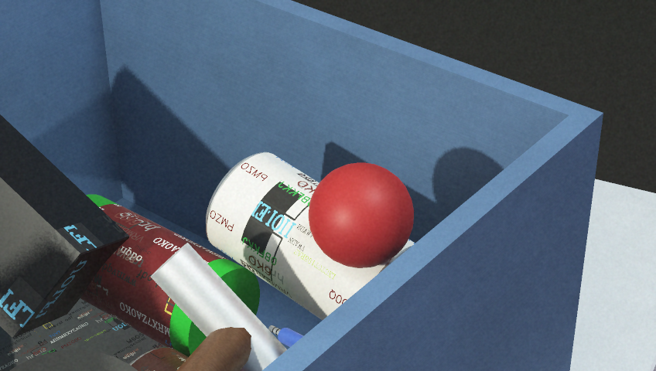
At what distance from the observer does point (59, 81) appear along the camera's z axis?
0.94 m

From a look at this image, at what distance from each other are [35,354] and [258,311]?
0.510 ft

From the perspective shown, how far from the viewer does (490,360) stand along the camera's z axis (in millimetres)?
725

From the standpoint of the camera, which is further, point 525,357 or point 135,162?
point 135,162

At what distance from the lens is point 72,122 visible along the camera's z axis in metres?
0.96

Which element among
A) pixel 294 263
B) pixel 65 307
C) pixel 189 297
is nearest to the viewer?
pixel 189 297

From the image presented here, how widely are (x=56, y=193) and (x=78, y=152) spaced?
203 mm

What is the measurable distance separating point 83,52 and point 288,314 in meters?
0.24

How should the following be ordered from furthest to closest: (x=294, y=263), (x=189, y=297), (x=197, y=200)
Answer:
(x=197, y=200), (x=294, y=263), (x=189, y=297)

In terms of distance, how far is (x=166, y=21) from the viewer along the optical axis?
35.68 inches

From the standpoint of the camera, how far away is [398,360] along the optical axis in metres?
0.63

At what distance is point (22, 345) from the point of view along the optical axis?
87.4cm

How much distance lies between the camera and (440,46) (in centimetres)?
270.8

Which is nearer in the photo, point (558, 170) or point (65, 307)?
point (558, 170)

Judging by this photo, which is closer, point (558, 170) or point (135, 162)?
point (558, 170)

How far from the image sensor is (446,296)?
650mm

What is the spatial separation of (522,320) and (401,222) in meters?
0.10

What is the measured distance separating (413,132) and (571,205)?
0.381ft

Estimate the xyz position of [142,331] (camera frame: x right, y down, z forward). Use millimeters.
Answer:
(-111, 88, 800)

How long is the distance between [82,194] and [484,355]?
0.26m

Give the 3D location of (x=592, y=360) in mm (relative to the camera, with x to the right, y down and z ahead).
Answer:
(176, 117, 888)

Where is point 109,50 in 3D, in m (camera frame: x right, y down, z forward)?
(-0.158, -0.097, 0.963)

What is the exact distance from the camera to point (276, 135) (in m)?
0.89
